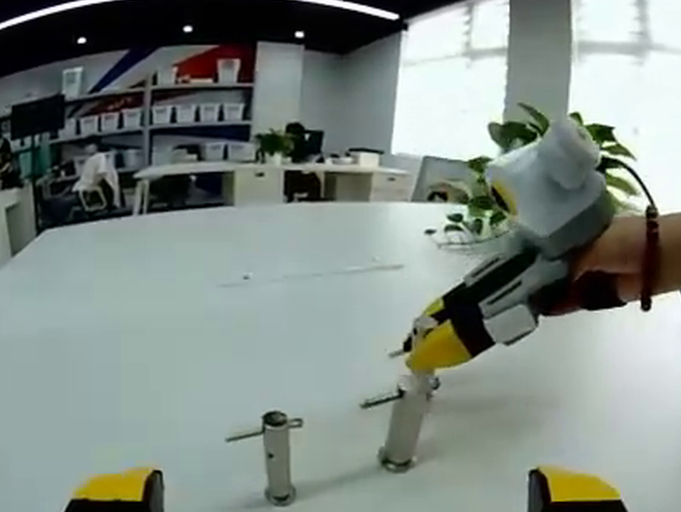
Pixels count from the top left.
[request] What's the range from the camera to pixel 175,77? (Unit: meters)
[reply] About 4.488 meters
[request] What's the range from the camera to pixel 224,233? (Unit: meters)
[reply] About 0.739 meters
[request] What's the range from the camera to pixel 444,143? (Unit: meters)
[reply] About 3.569 meters
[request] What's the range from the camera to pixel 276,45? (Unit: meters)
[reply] About 4.845 meters
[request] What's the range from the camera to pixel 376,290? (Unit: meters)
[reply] About 0.491 meters
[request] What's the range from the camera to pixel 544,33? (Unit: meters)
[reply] About 2.180 meters
